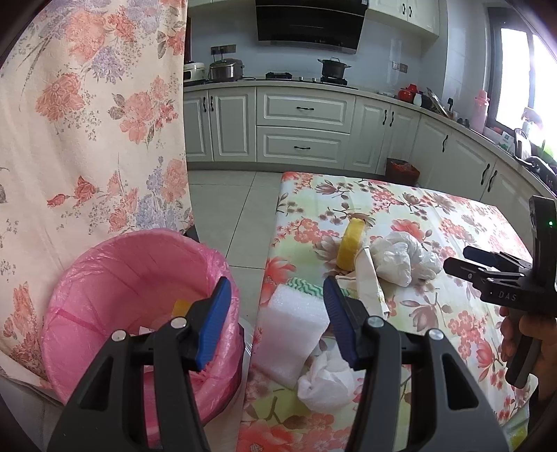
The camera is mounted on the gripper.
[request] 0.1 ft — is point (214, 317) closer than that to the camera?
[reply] no
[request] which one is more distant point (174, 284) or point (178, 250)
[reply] point (174, 284)
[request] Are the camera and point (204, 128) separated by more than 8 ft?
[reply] no
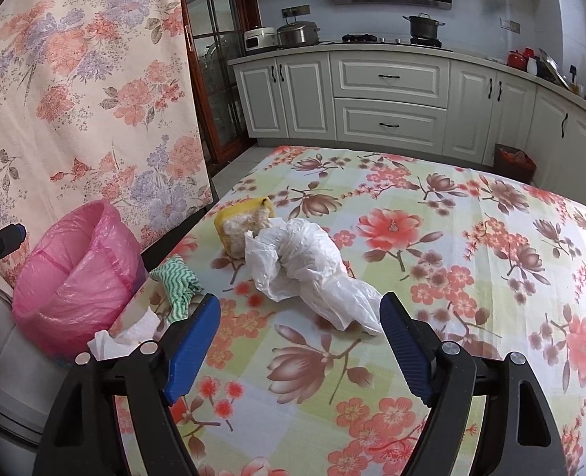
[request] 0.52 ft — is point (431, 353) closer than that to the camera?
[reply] yes
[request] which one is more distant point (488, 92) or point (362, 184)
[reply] point (488, 92)
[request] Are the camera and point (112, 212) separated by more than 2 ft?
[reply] no
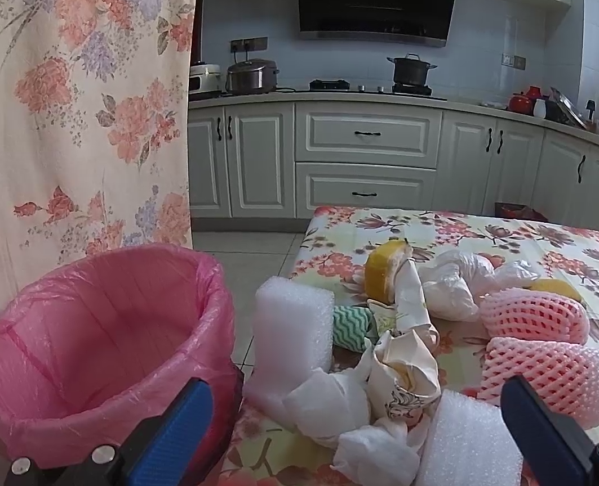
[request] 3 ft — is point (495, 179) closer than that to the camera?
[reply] no
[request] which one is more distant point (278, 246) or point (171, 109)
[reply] point (278, 246)
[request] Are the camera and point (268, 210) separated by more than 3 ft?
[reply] yes
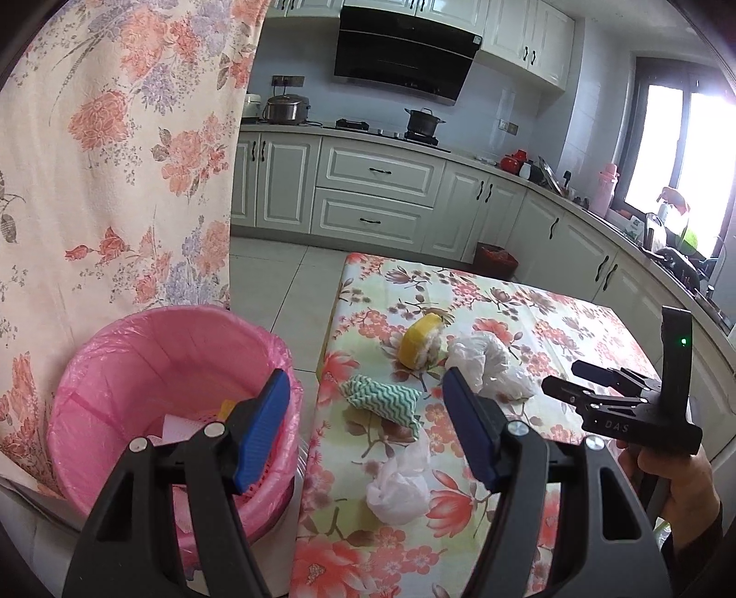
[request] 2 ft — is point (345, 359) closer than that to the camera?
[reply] yes
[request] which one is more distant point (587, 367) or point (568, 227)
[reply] point (568, 227)
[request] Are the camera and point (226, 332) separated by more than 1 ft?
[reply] no
